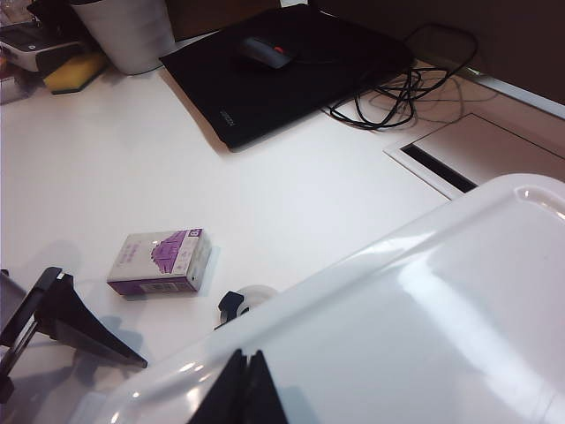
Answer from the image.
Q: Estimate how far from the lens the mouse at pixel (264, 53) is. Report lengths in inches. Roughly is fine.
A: 23
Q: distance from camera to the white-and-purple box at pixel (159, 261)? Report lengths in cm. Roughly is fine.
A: 35
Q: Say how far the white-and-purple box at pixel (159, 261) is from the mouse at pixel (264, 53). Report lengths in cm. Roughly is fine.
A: 36
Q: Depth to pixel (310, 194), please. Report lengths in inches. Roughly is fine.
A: 16
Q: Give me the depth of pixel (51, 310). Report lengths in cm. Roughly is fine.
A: 27
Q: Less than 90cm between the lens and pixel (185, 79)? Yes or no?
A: yes
